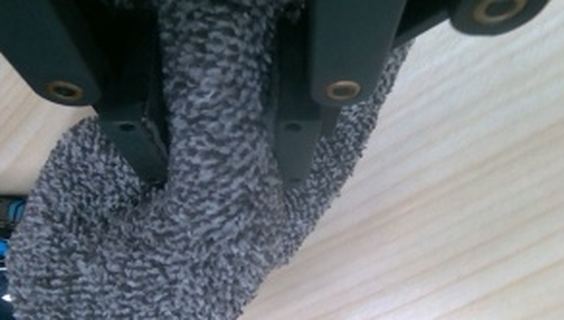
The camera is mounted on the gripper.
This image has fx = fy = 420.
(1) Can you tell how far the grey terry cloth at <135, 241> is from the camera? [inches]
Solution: About 3.3 inches
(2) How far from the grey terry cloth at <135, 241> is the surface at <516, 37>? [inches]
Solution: About 4.4 inches
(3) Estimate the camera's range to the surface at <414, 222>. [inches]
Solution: About 5.6 inches
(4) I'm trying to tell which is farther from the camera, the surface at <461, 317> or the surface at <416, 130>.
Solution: The surface at <461, 317>
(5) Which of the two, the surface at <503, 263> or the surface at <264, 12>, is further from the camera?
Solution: The surface at <503, 263>
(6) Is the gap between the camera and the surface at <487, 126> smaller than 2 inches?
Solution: Nope
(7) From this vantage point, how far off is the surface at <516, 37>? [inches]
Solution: About 4.6 inches
